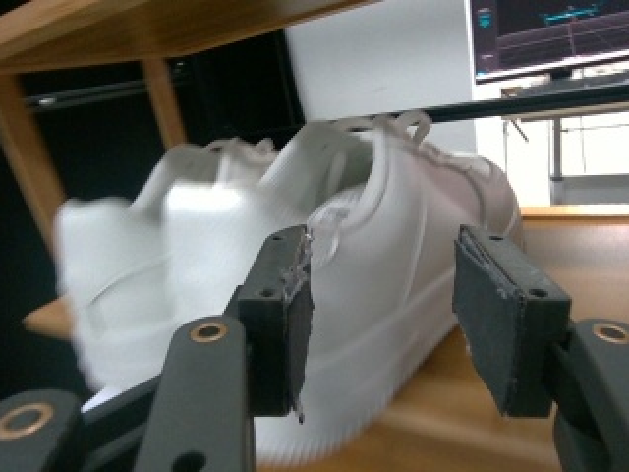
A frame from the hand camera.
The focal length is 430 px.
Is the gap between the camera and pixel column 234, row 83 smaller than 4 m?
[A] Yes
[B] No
[A]
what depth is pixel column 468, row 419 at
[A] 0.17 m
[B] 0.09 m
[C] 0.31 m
[A]
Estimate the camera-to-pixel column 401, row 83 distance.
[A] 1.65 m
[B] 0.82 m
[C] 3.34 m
[A]
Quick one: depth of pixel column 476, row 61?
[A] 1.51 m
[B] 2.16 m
[A]
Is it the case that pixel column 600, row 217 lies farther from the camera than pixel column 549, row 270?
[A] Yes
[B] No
[A]
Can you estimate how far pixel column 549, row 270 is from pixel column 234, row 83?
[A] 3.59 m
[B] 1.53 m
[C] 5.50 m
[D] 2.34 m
[B]
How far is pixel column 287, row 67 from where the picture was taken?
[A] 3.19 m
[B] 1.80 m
[B]
